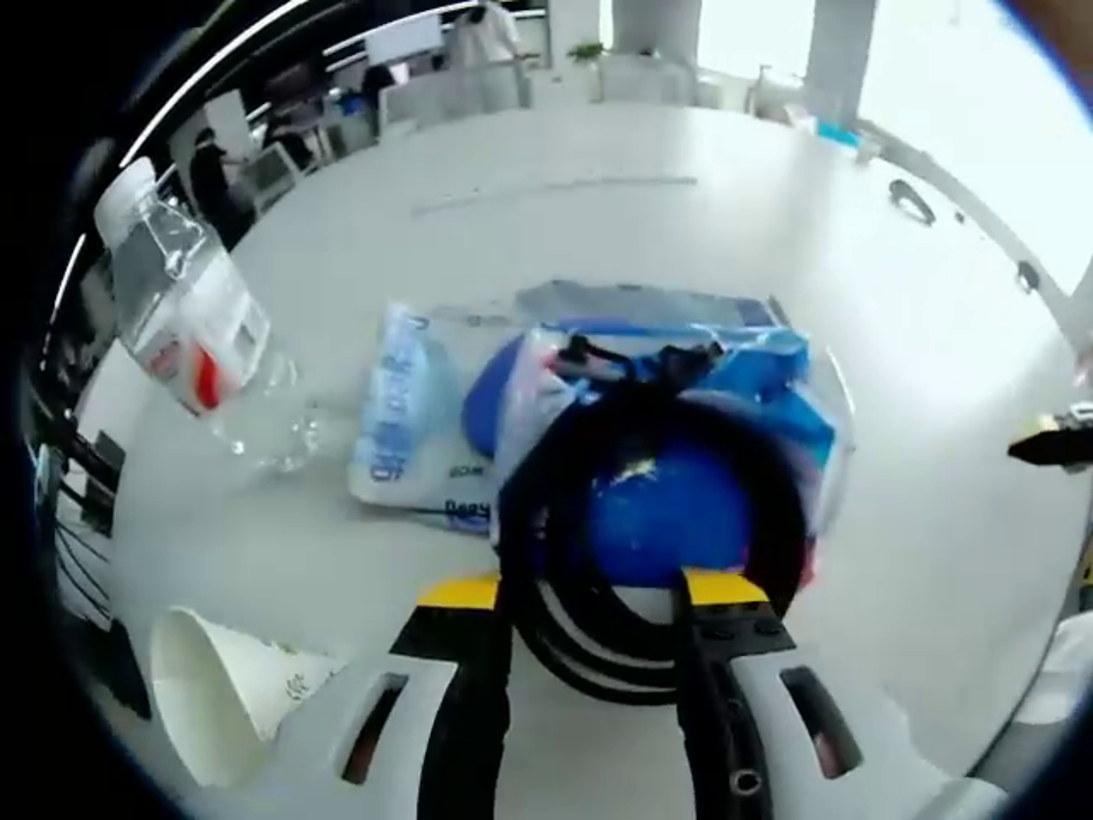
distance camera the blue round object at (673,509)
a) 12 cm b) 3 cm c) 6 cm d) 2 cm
a

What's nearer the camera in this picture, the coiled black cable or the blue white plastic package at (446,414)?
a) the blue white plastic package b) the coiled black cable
b

